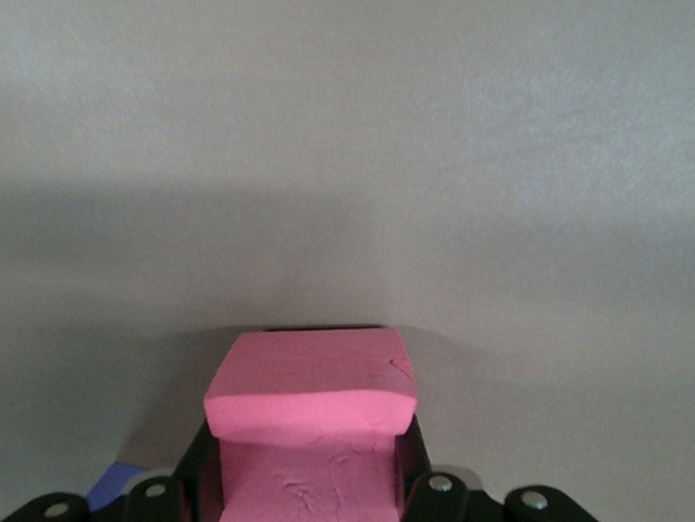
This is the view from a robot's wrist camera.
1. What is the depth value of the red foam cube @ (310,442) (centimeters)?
Depth: 13.9 centimeters.
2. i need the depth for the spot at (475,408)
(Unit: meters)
I'd say 0.208 meters.
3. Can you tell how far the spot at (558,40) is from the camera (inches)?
The camera is 7.3 inches from the spot at (558,40).
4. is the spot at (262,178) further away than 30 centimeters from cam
no
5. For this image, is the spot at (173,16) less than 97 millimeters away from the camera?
no
